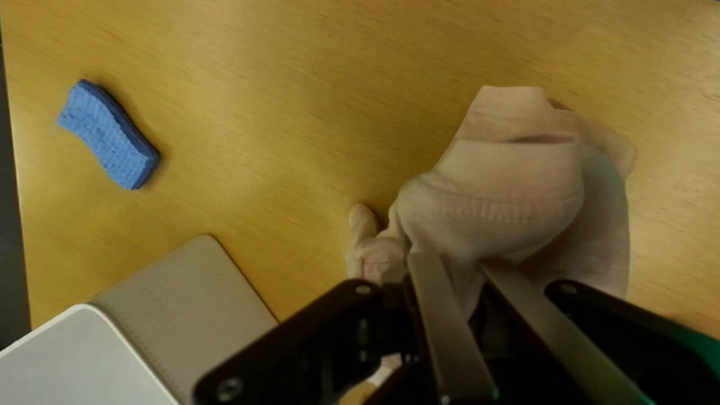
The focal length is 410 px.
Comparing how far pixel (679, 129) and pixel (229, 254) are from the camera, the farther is pixel (229, 254).
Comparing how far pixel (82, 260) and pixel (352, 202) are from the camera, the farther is pixel (82, 260).
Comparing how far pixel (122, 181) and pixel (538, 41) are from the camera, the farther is pixel (122, 181).
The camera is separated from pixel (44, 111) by 50.7cm.
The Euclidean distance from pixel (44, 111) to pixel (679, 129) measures 65.6cm.
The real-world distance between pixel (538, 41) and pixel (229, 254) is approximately 38.6cm.
